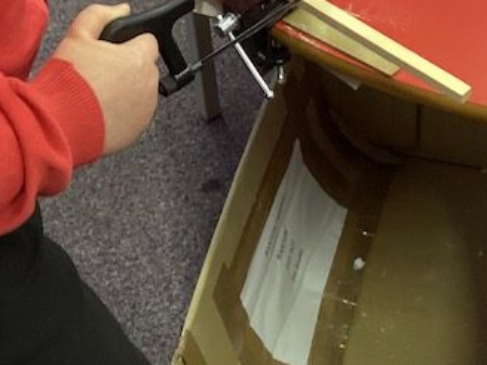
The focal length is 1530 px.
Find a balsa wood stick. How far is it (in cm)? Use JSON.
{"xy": [333, 14], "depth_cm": 94.9}
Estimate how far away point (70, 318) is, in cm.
93.8
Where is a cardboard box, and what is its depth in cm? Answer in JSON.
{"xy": [364, 309], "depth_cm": 135.4}
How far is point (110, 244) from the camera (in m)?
1.48
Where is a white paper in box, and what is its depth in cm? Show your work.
Pixel: (291, 263)
Edges: (279, 361), (300, 147)
Apparent span = √((300 - 279)² + (361 - 147)²) = 215 px
True span ≈ 19.0 cm
Depth = focal length · true span / apparent span = 1530 · 19.0 / 215 = 135.2 cm
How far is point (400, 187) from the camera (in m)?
1.45
